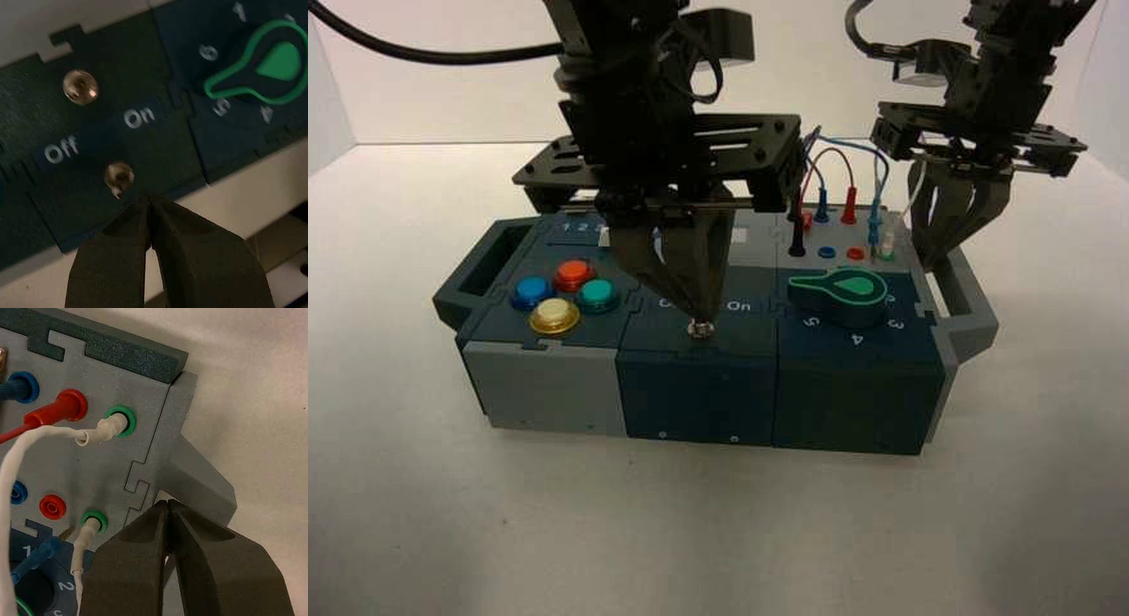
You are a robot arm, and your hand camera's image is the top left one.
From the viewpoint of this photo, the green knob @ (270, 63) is 5.7 inches away.
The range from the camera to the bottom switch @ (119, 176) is 6.4 inches.
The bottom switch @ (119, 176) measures 0.7 inches across.
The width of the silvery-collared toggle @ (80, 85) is 0.7 inches.
